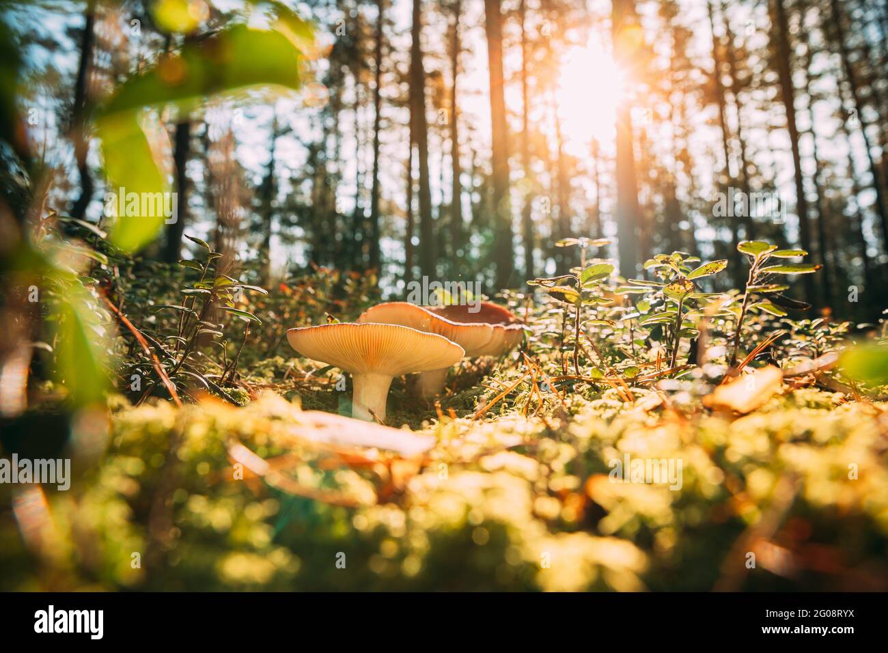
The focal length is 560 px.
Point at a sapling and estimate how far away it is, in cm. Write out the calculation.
Pixel: (579, 286)
Opposite edges: (577, 375), (585, 238)
Size in pixels = sqrt((585 - 577)^2 + (375 - 238)^2) = 137 px
Actual size: about 6.8 cm
Depth = focal length * actual size / size in pixels = 560 * 6.8 / 137 = 27.8 cm
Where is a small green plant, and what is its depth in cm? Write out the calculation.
Pixel: (197, 331)
Opposite edges: (171, 392), (220, 255)
Size in pixels = sqrt((220 - 171)^2 + (392 - 255)^2) = 145 px
Actual size: about 7.5 cm
Depth = focal length * actual size / size in pixels = 560 * 7.5 / 145 = 29.0 cm
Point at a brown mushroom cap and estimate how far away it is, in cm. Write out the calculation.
Pixel: (376, 348)
Opposite edges: (287, 339), (462, 354)
Size in pixels = sqrt((462 - 287)^2 + (354 - 339)^2) = 176 px
Actual size: about 9.3 cm
Depth = focal length * actual size / size in pixels = 560 * 9.3 / 176 = 29.6 cm
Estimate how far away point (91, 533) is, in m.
0.128
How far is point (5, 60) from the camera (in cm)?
9.2
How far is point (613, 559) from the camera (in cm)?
12.6
